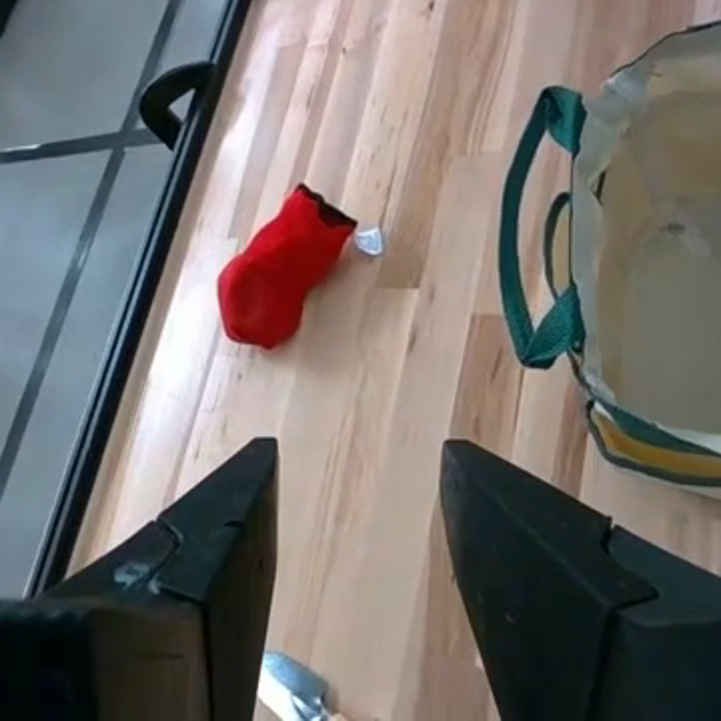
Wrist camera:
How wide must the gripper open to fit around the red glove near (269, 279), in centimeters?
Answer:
6.0 cm, roughly.
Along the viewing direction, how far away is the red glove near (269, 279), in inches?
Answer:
Roughly 19.9 in from the viewpoint.
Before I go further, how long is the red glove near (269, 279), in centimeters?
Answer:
About 13.2 cm.
